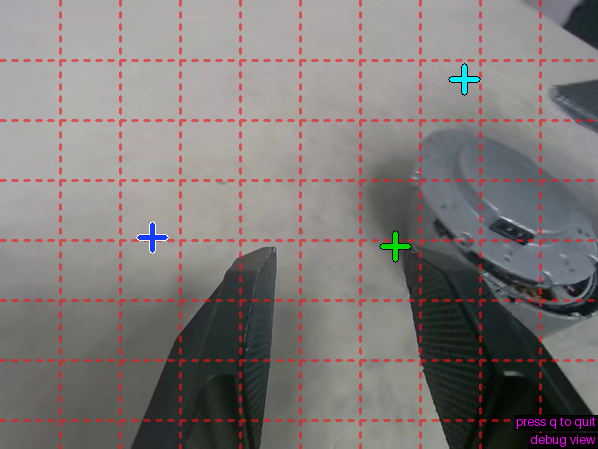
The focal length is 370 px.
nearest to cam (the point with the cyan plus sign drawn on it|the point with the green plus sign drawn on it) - the point with the green plus sign drawn on it
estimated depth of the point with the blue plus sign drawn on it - 15 centimetres
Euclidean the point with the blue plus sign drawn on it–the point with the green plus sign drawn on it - 11 centimetres
